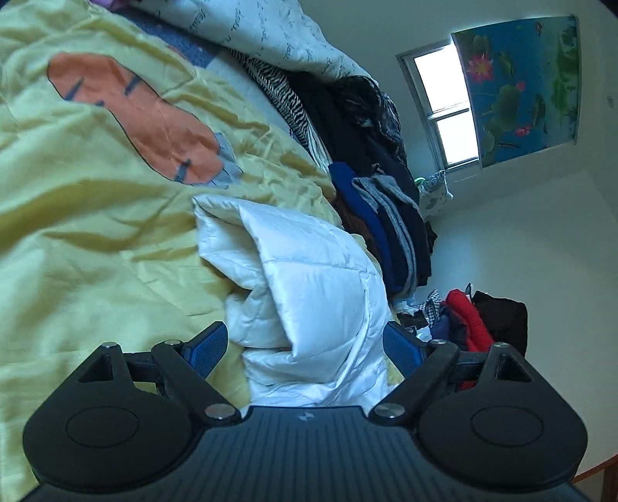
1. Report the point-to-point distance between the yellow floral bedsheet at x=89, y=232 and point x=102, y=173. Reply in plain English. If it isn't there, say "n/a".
The real-world distance between the yellow floral bedsheet at x=89, y=232 and point x=102, y=173 is approximately 3.6 centimeters.
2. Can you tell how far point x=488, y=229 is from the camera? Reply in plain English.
The distance between the lens and point x=488, y=229 is 229.9 centimeters.
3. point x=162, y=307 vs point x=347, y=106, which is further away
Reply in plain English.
Between point x=162, y=307 and point x=347, y=106, the more distant from the lens is point x=347, y=106.
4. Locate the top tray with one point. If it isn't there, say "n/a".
n/a
